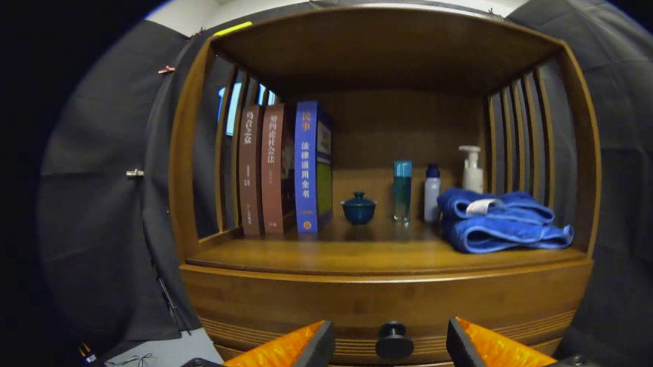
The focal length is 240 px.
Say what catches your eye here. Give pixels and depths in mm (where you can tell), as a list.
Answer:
- white bottle (432,192)
- teal bottle (402,189): 469 mm
- small teal lidded cup (358,209): 462 mm
- pump bottle (471,169): 442 mm
- countertop (357,253): 290 mm

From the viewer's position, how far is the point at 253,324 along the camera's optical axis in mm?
243

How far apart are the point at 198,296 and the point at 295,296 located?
0.151 m

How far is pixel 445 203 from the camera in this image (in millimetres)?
324

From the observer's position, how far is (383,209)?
57.0cm

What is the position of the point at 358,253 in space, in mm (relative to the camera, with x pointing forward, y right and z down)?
(290, 38, 100)

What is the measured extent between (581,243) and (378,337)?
30.1 centimetres

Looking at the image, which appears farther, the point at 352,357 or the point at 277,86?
the point at 277,86

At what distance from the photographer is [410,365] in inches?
7.92

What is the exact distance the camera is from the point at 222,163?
38.7 cm

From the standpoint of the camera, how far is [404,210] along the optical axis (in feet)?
1.562

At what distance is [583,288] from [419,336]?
23.8 centimetres

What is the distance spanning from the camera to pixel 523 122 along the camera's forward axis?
351mm

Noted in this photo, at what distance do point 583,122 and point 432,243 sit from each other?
0.305m

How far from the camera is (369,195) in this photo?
578mm

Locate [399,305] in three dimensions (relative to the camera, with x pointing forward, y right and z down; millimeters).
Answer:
(206, 68, 139)

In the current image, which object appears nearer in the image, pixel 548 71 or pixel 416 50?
pixel 416 50

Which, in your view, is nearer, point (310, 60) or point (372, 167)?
point (310, 60)
